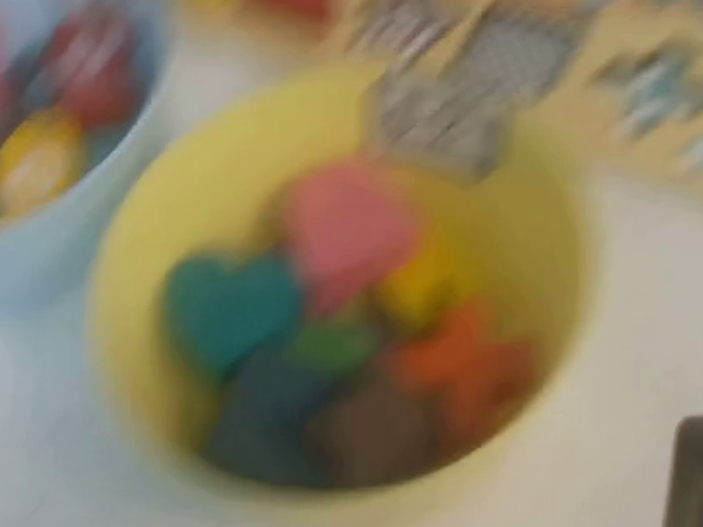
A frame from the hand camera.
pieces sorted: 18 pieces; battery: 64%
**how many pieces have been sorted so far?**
18 pieces

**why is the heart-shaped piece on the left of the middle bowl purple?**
it isn't purple, that heart-shaped piece is teal.

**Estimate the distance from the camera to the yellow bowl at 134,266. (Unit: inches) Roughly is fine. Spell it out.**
eleven inches

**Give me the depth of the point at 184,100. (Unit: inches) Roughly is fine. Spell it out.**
fourteen inches

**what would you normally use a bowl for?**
it's normally used for holding food or small items.

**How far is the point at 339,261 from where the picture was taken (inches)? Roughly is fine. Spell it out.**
eleven inches

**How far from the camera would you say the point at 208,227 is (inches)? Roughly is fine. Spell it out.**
eleven inches

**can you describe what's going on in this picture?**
it's a blurry close view of a pale surface with a couple of rounded containers holding colorful shapes. the one in the middle has pieces in pink, teal, green, orange and darker colors. some patterned grey pieces and other bits sit on a tan area along the top.

